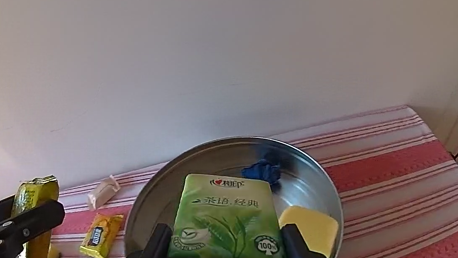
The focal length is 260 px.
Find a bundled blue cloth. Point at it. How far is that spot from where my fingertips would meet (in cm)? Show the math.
Where the fingertips would meet: pixel (226, 228), depth: about 12.9 cm
Bundled blue cloth: pixel (267, 172), depth: about 34.3 cm
Ahead = object depth - fingertip depth = 34.3 - 12.9 = 21.4 cm
Right of the fingertips: about 5.7 cm
Down from the fingertips: about -1.7 cm
Distance = sqrt(ahead^2 + right^2 + down^2) = sqrt(21.4^2 + 5.7^2 + (-1.7)^2) = 22.2 cm
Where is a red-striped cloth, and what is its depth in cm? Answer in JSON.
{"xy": [418, 227], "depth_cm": 25.5}
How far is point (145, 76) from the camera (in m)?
0.357
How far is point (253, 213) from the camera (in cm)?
11.4
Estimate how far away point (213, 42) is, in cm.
32.9
